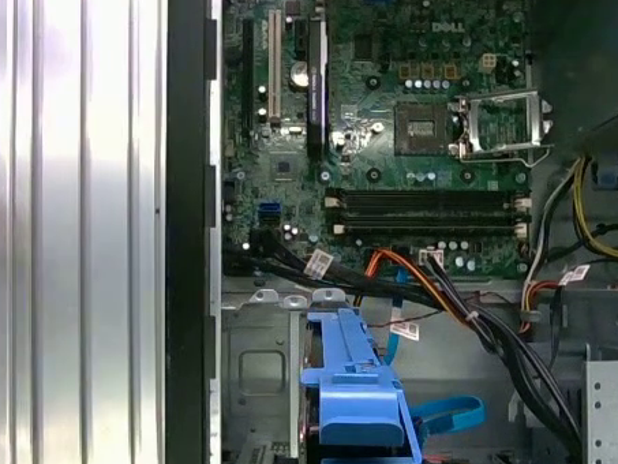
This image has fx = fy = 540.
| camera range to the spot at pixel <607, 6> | 34.3 centimetres. |
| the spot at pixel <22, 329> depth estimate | 43.6 centimetres. |
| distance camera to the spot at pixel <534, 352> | 34.8 centimetres. |
